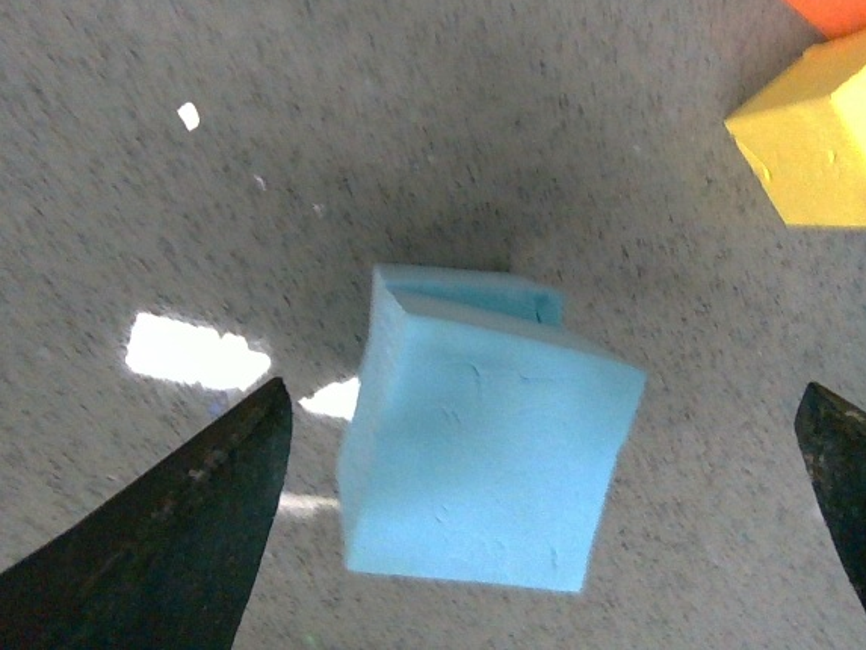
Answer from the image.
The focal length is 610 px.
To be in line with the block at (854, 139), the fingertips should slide 0.123m to the right.
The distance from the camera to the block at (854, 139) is 0.214m.
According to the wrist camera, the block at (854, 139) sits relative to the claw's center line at 0.008m up.
